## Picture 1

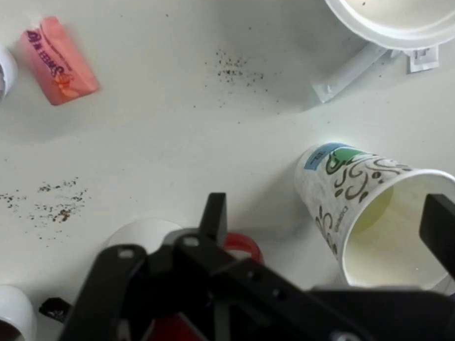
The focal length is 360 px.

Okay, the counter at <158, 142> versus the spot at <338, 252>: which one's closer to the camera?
spot at <338, 252>

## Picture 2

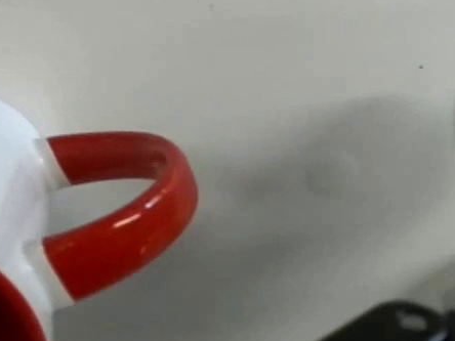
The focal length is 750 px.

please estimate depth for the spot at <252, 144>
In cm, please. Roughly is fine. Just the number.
28

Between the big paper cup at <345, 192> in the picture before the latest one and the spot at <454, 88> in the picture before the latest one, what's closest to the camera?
big paper cup at <345, 192> in the picture before the latest one

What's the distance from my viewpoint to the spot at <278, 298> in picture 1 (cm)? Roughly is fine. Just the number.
8

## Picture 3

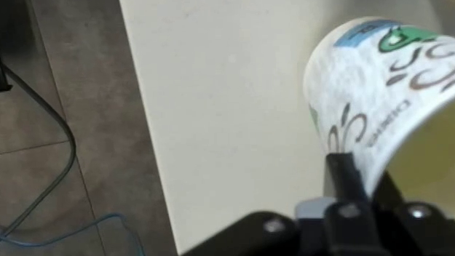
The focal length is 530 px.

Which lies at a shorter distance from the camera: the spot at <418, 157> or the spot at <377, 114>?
spot at <377, 114>

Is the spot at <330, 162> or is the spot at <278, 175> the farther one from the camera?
spot at <278, 175>

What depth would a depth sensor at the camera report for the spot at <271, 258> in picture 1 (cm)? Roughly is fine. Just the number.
33

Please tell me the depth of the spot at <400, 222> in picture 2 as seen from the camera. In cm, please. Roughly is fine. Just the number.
30

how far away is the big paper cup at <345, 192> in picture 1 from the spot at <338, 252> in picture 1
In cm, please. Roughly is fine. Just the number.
4

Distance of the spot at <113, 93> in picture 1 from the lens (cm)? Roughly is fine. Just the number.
26

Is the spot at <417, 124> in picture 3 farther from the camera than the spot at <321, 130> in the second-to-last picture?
no

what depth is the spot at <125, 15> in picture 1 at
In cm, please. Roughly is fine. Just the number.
24

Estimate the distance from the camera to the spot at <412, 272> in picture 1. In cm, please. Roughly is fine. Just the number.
25

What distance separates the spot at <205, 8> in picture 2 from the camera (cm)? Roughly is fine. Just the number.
26

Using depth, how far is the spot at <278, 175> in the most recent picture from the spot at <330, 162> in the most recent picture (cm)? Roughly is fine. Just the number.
12

